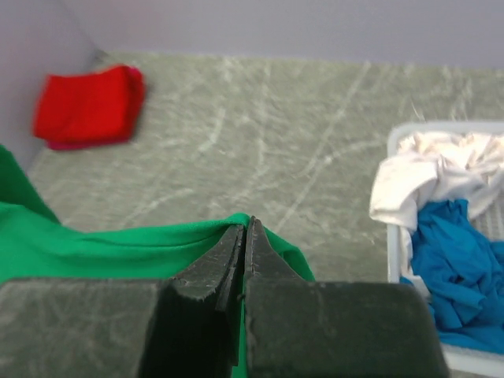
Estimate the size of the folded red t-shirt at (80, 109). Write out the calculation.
Actual size ≈ 26.0 cm
Edge pixels: (34, 116), (144, 100)
Size in pixels = √((144 - 34)² + (116 - 100)²) = 111 px
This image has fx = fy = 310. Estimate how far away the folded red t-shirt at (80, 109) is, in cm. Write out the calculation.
Depth = focal length × actual size / size in pixels = 310 × 26.0 / 111 = 72.6 cm
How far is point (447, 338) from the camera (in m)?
0.40
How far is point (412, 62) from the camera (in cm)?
68.3
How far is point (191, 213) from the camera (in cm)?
64.2
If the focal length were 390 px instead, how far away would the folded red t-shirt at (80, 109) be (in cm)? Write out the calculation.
Depth = focal length × actual size / size in pixels = 390 × 26.0 / 111 = 91.4 cm
